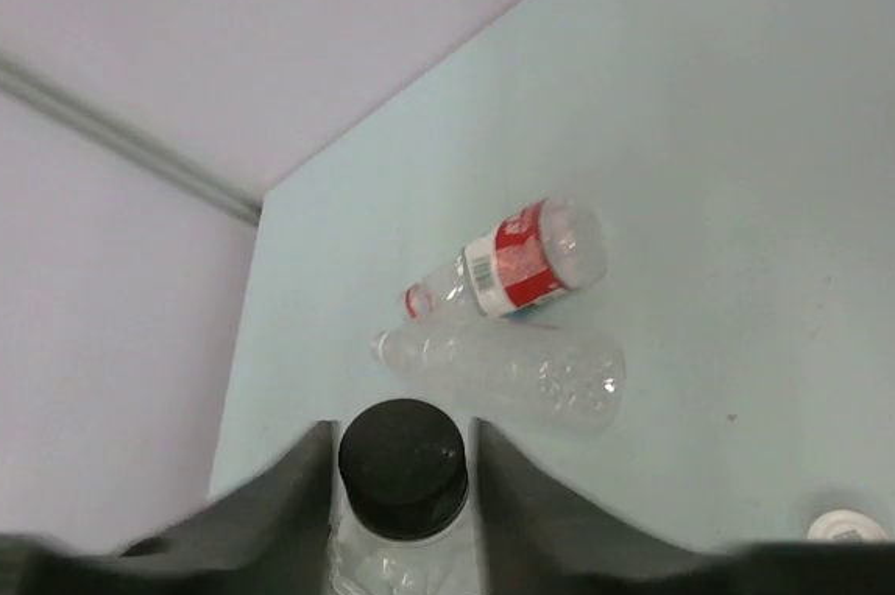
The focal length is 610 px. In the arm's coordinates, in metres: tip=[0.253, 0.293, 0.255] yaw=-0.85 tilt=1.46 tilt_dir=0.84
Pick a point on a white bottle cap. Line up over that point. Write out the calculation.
White bottle cap: at (841, 524)
Going straight down, the gripper lands at: (404, 437)
Offset right in the picture ~ 0.035 m
Offset up in the picture ~ 0.014 m, ignoring height (the point only appears below the landing spot because of the viewpoint)
Picture right, in the arm's axes = (cos(yaw), sin(yaw)) = (cos(-0.85), sin(-0.85)) = (0.660, -0.751)
Picture up, in the arm's axes = (-sin(yaw), cos(yaw)) = (0.751, 0.660)
Move = offset right * picture right + offset up * picture up = 0.035 * (0.660, -0.751) + 0.014 * (0.751, 0.660) = (0.034, -0.017) m
New position = tip + move = (0.253, 0.293) + (0.034, -0.017) = (0.287, 0.276) m
Length of the move = sqrt(0.034**2 + (-0.017)**2) = 0.038 m
Lined up before the move (within 0.02 m)? 0.038 >= 0.02, so no
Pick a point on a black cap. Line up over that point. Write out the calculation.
Black cap: at (404, 472)
Going straight down, the gripper lands at: (404, 437)
Offset right in the picture ~ 0.011 m
Offset up in the picture ~ -0.015 m
Picture right, in the arm's axes = (cos(yaw), sin(yaw)) = (cos(-0.85), sin(-0.85)) = (0.660, -0.751)
Picture up, in the arm's axes = (-sin(yaw), cos(yaw)) = (0.751, 0.660)
Move = offset right * picture right + offset up * picture up = 0.011 * (0.660, -0.751) + (-0.015) * (0.751, 0.660) = (-0.004, -0.018) m
New position = tip + move = (0.253, 0.293) + (-0.004, -0.018) = (0.249, 0.275) m
Length of the move = sqrt((-0.004)**2 + (-0.018)**2) = 0.018 m
Lined up before the move (within 0.02 m)? 0.018 < 0.02, so yes
